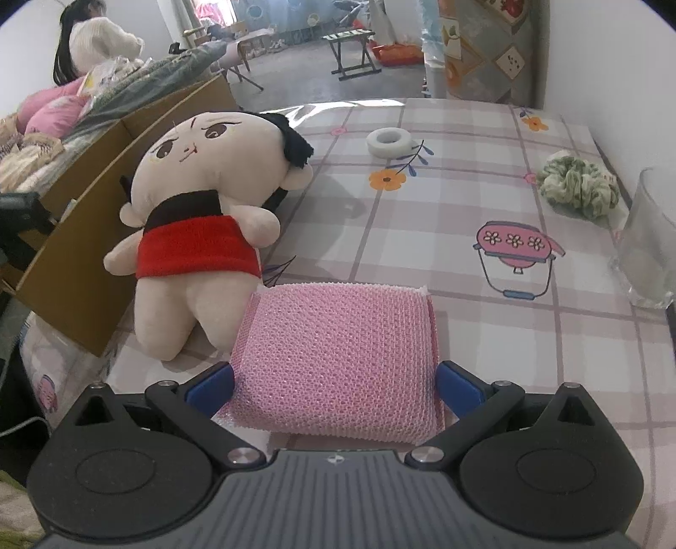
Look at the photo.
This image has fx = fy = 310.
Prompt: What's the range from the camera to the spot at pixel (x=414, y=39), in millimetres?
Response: I'd estimate 1709mm.

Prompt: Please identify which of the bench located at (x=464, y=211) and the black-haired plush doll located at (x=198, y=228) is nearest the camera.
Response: It's the black-haired plush doll.

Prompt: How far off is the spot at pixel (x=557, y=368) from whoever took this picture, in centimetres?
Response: Maybe 14.8cm.

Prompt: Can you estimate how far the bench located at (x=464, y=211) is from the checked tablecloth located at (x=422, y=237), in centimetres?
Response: It's about 4.6cm.

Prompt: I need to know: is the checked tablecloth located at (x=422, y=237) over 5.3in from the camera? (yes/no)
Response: yes

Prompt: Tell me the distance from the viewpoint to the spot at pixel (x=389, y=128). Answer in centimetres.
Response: Depth: 31.6cm.

